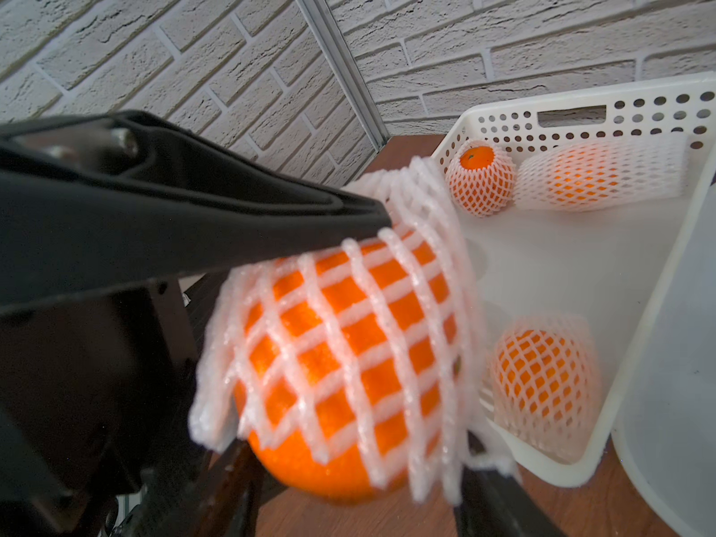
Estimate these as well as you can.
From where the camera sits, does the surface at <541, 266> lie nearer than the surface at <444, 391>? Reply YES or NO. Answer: NO
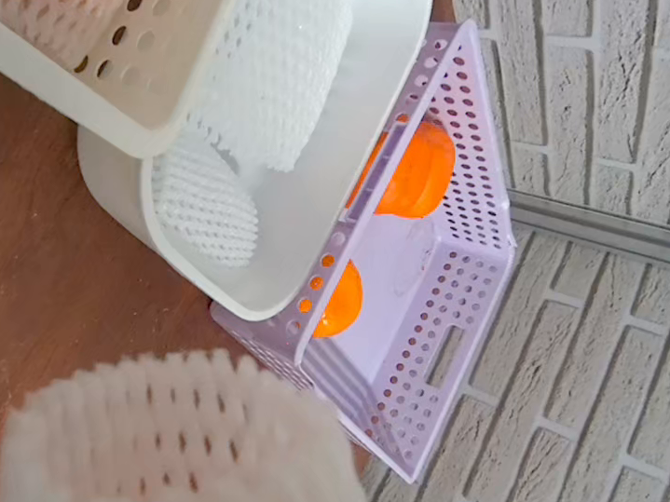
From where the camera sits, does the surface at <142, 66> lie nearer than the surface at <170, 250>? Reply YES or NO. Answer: YES
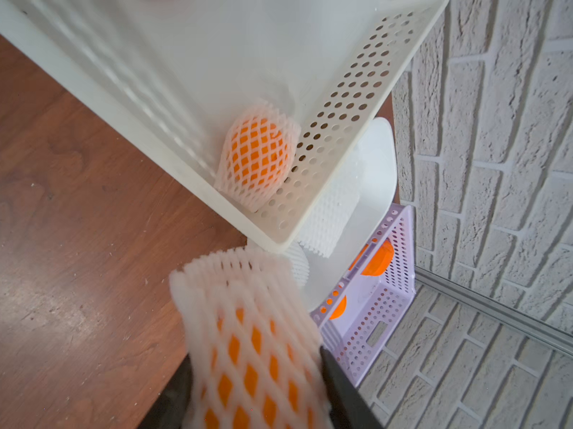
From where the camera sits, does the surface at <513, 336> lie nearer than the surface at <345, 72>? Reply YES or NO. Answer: NO
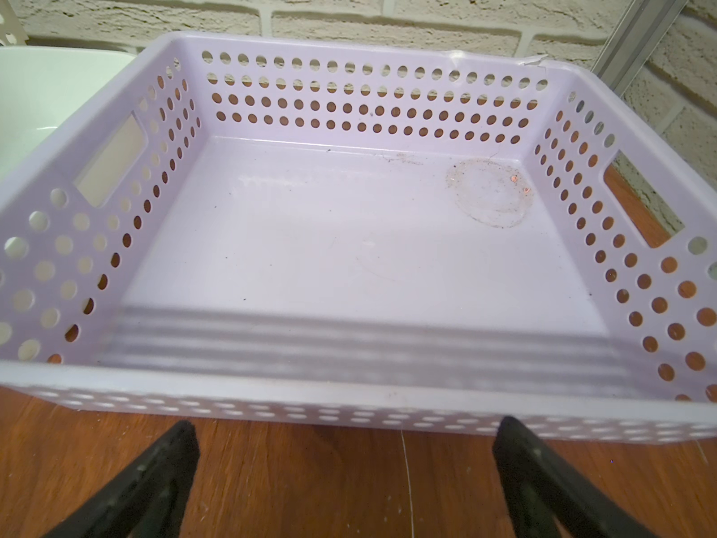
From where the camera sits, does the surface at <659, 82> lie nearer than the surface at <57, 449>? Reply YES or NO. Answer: NO
